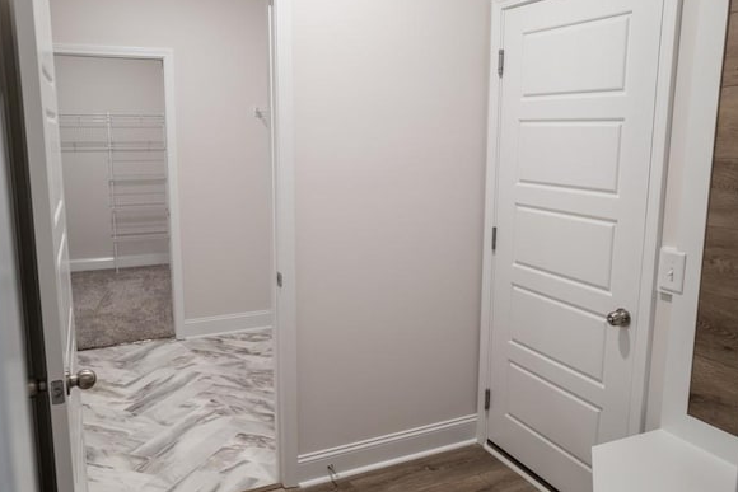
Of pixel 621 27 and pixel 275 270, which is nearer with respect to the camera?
pixel 621 27

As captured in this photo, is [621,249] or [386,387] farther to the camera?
[386,387]

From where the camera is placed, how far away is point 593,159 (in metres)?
2.23

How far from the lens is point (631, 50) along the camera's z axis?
2039 millimetres

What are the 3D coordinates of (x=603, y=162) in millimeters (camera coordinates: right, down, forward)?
(879, -315, 2192)

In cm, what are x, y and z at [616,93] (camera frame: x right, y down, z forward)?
(90, -55, 211)

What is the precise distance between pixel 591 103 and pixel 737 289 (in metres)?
0.86

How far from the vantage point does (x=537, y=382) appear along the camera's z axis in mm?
2618

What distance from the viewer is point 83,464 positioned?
74.5 inches

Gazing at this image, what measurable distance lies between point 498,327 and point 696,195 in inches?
48.4

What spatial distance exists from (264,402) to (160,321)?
176 centimetres

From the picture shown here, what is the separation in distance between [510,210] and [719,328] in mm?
1074

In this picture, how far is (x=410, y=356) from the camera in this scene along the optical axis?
286 centimetres

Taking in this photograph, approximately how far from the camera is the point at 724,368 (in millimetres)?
1776

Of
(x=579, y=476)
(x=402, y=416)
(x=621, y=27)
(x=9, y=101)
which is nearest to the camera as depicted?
(x=9, y=101)

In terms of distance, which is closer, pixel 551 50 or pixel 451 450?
pixel 551 50

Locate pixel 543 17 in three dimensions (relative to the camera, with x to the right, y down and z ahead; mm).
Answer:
(718, -940, 2390)

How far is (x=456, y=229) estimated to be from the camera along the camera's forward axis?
9.29 feet

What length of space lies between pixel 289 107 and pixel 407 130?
566 millimetres

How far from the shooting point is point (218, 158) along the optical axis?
14.6 ft

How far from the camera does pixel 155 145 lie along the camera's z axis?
6721 mm

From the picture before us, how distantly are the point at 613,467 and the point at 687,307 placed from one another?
0.56 metres

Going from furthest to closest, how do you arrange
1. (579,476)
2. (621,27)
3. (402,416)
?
1. (402,416)
2. (579,476)
3. (621,27)
